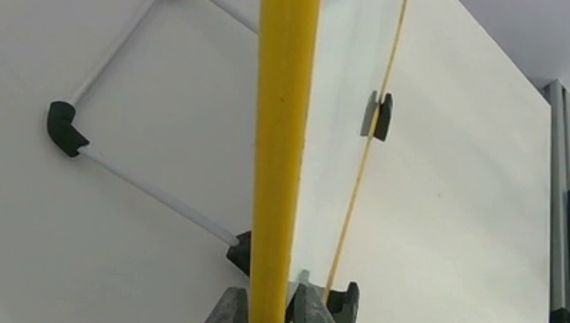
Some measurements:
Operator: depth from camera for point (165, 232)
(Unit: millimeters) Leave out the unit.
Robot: 281
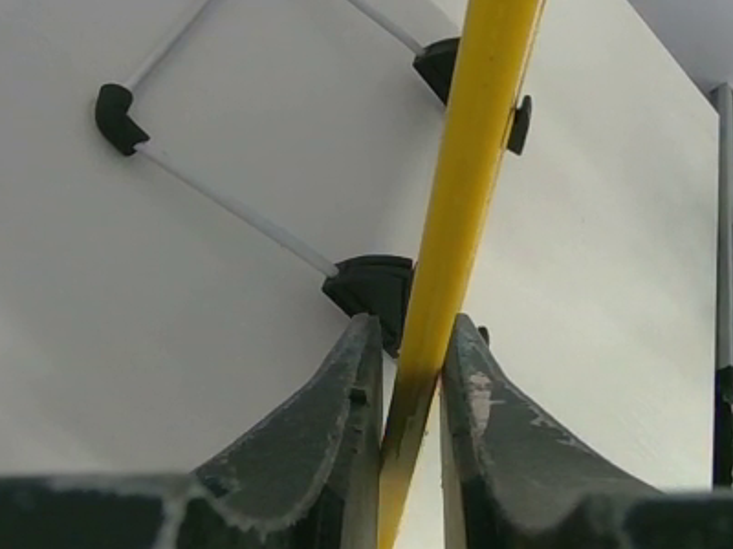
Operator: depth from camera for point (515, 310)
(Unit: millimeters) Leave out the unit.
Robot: 382
